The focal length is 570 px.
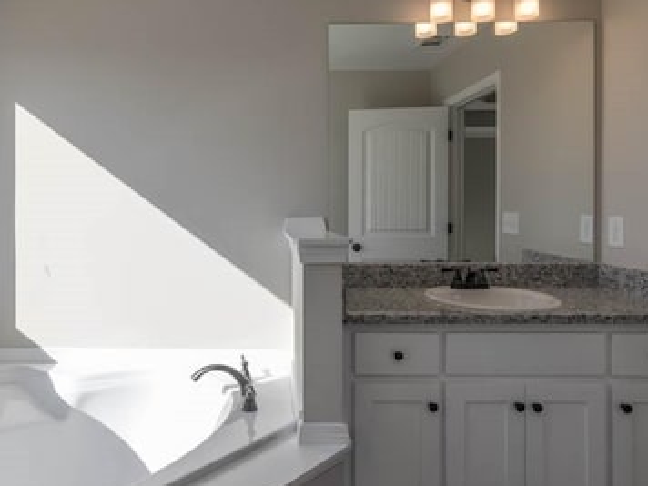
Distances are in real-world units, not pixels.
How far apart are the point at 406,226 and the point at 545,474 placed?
3.45 feet

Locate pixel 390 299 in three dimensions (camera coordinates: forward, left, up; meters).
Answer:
(2.22, -0.24, -0.21)

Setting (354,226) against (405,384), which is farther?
(354,226)

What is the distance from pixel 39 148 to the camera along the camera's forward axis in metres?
2.39

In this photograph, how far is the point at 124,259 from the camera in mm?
2470

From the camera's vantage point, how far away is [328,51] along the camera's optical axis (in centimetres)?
251

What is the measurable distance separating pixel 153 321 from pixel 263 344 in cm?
50

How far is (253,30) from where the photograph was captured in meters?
2.46

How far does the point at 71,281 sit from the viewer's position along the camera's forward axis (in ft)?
8.04

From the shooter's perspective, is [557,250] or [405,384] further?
[557,250]

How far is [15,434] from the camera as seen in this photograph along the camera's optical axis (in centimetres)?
207

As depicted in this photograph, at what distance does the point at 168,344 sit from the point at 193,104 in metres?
1.07

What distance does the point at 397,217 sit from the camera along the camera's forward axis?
2579 mm

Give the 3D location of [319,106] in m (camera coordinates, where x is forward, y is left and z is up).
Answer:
(2.52, 0.03, 0.60)

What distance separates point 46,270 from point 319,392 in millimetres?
1440

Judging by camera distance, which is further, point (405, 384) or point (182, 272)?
point (182, 272)

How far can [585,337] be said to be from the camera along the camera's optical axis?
207cm

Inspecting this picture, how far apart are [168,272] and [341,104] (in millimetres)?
1063

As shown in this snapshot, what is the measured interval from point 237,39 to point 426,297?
1.35 metres

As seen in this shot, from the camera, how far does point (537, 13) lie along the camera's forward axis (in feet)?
8.35

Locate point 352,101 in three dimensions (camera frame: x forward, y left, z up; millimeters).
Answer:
(2530, -115, 625)
